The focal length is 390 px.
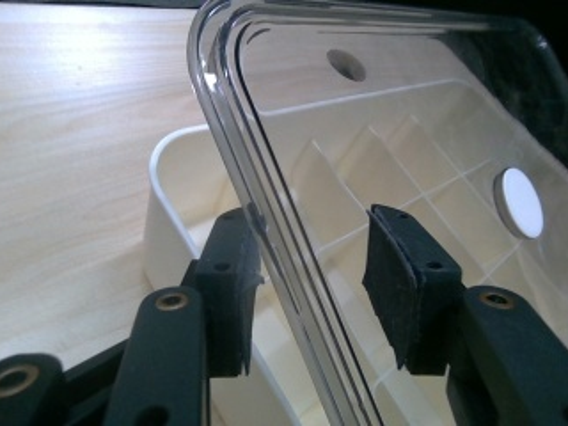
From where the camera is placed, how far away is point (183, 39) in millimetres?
318

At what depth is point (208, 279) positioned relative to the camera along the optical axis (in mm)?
73

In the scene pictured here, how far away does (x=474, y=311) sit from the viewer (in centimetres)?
6.7

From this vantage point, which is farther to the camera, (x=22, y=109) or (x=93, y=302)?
(x=22, y=109)

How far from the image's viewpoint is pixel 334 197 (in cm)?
20.7

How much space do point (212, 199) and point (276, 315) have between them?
2.95 inches

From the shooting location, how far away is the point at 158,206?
14.7 cm

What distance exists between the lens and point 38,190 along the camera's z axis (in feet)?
0.659

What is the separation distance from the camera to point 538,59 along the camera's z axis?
0.288 metres

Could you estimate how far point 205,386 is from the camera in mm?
54

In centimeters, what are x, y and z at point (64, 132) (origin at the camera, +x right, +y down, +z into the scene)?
(-13.1, -4.8, 22.6)

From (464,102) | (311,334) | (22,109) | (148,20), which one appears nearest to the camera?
(311,334)

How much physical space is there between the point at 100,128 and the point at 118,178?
0.039 metres

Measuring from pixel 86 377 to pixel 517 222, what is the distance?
24.2 cm

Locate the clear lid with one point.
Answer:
(432,178)

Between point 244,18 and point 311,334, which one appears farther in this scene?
point 244,18

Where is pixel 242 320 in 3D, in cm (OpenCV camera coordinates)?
(-0.9, 2.2, 7.8)

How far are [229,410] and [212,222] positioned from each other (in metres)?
0.108
